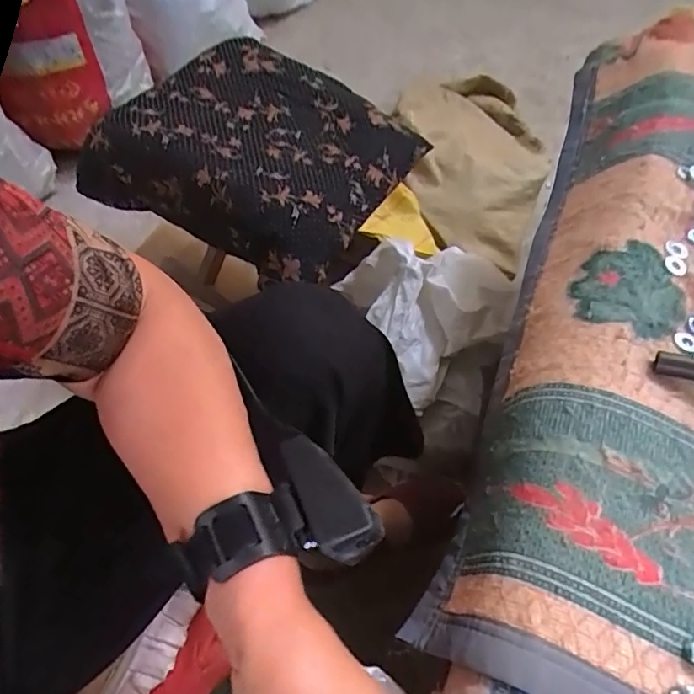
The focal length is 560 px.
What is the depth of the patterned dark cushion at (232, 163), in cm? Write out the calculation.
Endpoints: (89, 134), (345, 269)
Physical size ~ 38.2 cm
Size in the image = sqrt((345 - 89)**2 + (269 - 134)**2) = 289 px
Depth = focal length * physical size / size in the image = 560 * 38.2 / 289 = 74.0 cm
